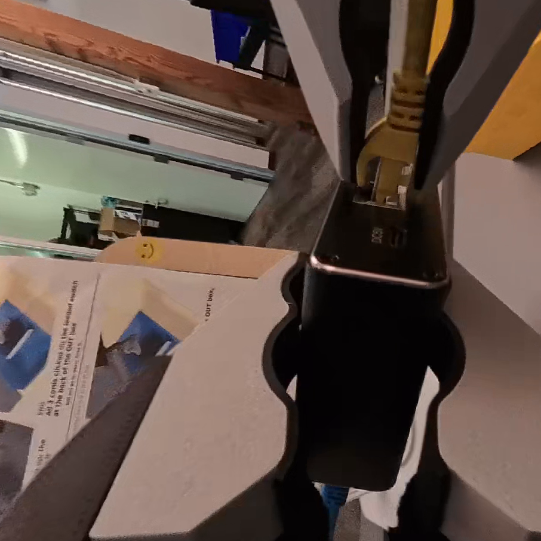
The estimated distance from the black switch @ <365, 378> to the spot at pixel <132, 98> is five hundred eleven centimetres.
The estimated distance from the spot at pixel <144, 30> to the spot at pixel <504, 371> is five hundred sixty-three centimetres.
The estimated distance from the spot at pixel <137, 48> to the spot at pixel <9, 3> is fifty-nine centimetres.
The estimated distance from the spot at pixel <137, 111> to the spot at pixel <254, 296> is five hundred ten centimetres.
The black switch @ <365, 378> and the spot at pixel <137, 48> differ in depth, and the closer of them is the black switch @ <365, 378>.
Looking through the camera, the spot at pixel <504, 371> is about eight centimetres away.
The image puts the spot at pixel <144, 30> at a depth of five hundred eleven centimetres.
